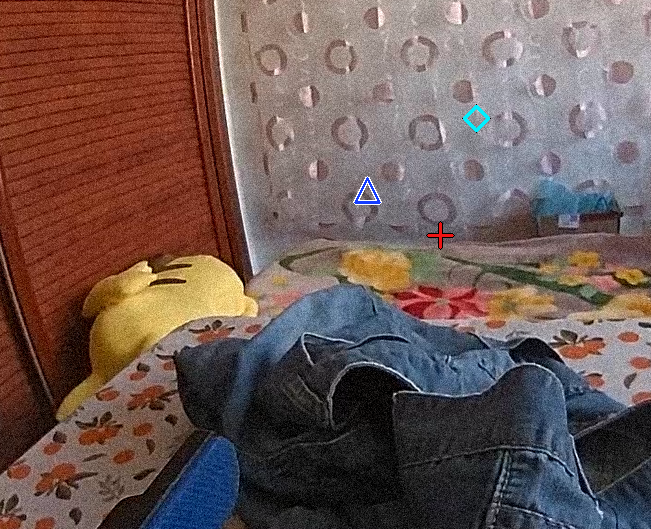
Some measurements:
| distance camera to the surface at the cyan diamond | 7 feet. |
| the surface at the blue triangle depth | 8 feet. |
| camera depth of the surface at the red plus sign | 8 feet. |
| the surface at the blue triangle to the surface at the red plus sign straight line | 1 foot. |
